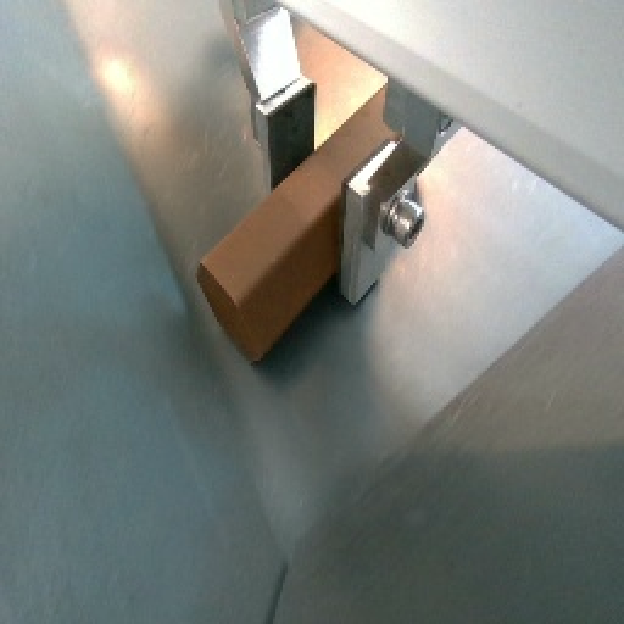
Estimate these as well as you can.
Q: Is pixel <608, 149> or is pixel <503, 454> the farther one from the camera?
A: That would be pixel <503, 454>.
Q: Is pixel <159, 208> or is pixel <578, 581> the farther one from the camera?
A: That would be pixel <159, 208>.
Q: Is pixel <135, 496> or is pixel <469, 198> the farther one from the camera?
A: That would be pixel <469, 198>.
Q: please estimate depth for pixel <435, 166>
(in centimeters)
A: 17.3 cm or so.
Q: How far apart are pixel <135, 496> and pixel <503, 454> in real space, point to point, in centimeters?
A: 8.6 cm or so.
